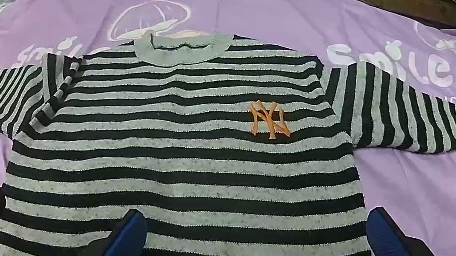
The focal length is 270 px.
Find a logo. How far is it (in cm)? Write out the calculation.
Position in the image: (256, 109)
Edge pixels: (253, 121), (284, 118)
Size in the image = √((284 − 253)² + (121 − 118)²) = 31 px
Physical size ≈ 3.6 cm
Distance from the camera = focal length × physical size / size in the image = 270 × 3.6 / 31 = 31.4 cm
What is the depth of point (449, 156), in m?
0.313
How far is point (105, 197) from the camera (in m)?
0.234
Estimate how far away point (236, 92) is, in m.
0.344
